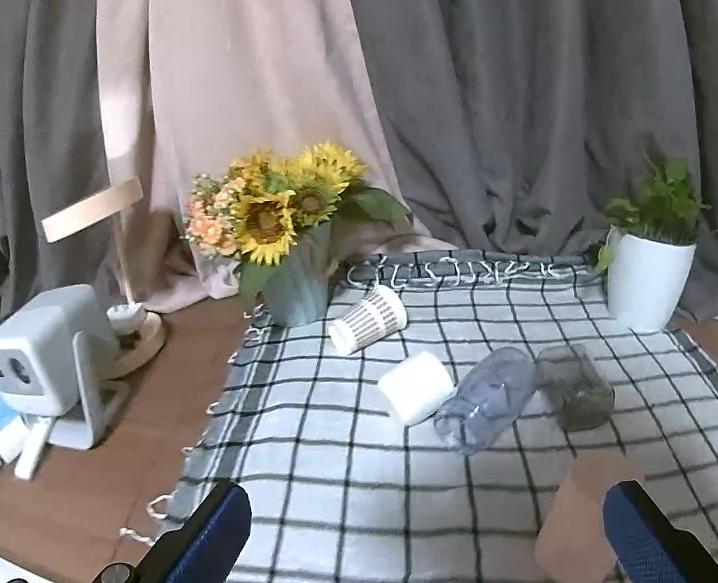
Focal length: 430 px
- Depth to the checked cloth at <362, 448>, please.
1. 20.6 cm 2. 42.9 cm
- 2
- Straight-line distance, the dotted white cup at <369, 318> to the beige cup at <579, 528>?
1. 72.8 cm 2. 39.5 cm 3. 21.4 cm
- 2
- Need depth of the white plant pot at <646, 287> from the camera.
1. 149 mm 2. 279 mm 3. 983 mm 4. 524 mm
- 4
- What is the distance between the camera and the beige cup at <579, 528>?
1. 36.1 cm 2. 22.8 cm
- 2
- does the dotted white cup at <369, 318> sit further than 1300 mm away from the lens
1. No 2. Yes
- 1
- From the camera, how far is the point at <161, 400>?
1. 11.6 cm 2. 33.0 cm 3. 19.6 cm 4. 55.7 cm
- 4
